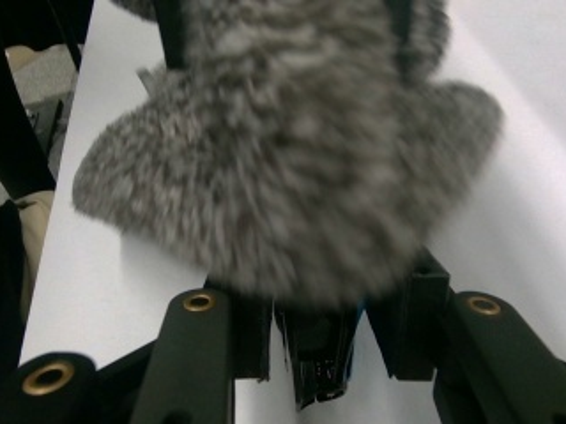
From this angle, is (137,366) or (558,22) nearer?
(137,366)

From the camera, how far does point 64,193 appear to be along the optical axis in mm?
179

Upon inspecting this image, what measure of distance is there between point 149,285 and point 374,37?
0.405 feet

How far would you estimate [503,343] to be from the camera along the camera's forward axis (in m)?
0.056

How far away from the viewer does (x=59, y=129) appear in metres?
1.250

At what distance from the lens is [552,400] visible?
4.5 cm

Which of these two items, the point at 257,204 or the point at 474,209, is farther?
the point at 474,209

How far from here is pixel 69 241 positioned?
0.534ft

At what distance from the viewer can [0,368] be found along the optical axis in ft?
0.689

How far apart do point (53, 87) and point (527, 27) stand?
1562 mm

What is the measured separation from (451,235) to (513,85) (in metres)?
0.101

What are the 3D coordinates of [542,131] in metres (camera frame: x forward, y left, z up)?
(0.176, -0.119, 0.037)

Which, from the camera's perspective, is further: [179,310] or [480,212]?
[480,212]

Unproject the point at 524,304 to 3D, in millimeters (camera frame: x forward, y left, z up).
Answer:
(131, -83, -32)

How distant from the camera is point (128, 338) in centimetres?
13.6

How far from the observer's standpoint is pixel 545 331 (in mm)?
126
